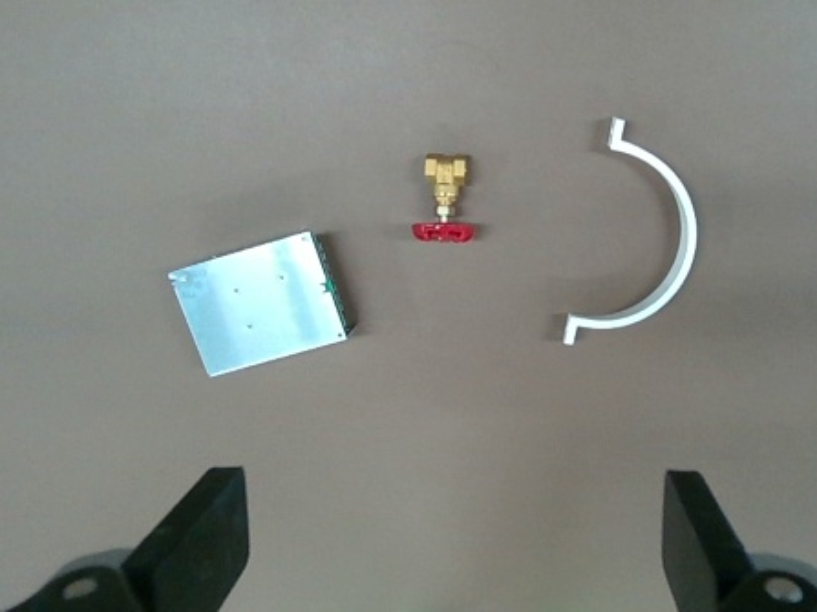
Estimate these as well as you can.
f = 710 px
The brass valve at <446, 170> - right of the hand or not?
no
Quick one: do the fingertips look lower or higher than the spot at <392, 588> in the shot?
higher
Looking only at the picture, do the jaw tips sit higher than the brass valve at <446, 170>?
no
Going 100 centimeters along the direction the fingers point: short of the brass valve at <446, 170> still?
no
